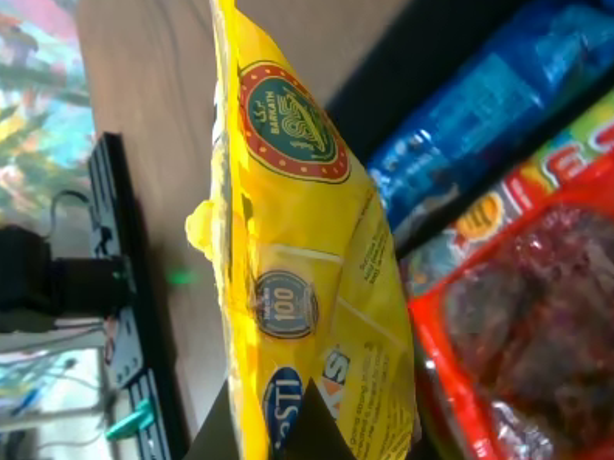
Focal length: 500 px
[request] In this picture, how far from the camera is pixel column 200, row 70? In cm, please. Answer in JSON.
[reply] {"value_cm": 47.9}
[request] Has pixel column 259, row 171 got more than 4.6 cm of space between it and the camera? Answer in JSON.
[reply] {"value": true}
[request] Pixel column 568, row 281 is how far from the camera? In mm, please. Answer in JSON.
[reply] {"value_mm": 186}
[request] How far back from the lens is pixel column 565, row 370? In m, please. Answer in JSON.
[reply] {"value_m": 0.179}
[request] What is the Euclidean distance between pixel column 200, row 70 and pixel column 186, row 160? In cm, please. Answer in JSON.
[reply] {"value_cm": 8.9}
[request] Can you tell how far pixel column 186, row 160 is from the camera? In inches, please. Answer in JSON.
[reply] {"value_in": 19.0}
